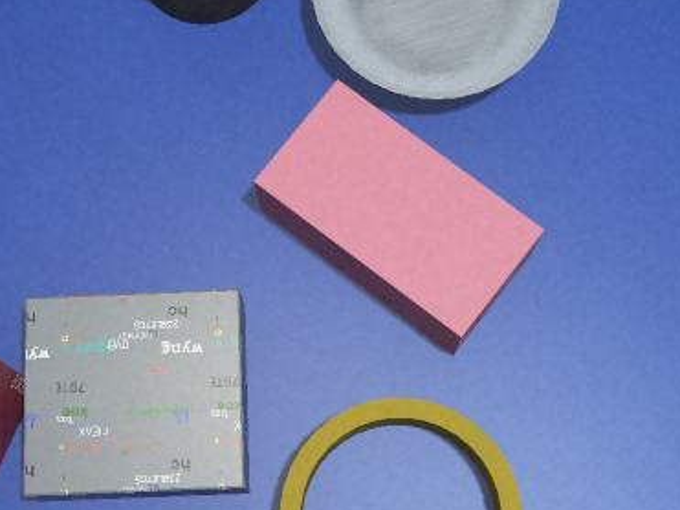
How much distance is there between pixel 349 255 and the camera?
51.3 centimetres

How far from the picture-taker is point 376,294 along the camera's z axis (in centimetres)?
53.9

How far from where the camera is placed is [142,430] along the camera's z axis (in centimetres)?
50.2

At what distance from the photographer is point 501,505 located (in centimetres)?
50.0

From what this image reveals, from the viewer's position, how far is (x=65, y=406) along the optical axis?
0.504 m

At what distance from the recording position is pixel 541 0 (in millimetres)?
555

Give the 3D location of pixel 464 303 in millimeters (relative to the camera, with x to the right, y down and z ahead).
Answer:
(47, 18, 504)

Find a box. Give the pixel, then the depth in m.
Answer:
(136,395), 0.505 m

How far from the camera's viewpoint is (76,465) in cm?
49.9

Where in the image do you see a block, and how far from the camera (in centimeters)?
[396,217], 51.2 centimeters

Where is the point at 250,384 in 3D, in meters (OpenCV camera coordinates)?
(-0.036, 0.052, 0.537)

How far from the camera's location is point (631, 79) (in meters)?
0.568

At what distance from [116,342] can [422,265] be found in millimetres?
121
